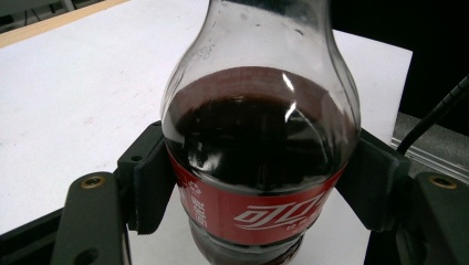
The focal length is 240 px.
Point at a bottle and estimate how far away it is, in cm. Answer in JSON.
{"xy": [261, 113], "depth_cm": 6.6}
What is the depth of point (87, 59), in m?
0.32
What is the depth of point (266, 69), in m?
0.07
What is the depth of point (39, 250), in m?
0.06
